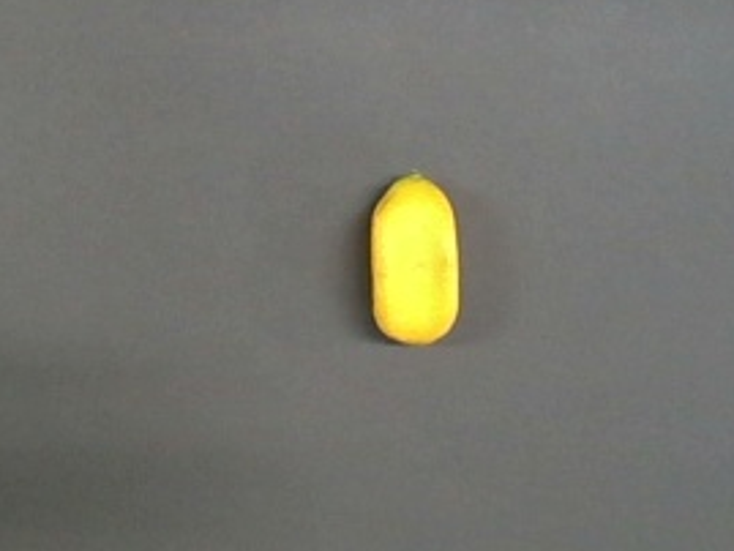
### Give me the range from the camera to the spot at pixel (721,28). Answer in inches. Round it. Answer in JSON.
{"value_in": 22}

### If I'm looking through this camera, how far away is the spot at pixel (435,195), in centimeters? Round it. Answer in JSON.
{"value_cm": 53}

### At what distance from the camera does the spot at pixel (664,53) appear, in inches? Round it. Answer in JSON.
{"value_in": 22}

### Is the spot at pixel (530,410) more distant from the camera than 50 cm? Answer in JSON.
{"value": true}

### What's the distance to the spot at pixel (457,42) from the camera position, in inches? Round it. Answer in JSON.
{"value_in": 22}

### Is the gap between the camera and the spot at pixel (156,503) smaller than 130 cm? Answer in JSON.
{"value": true}

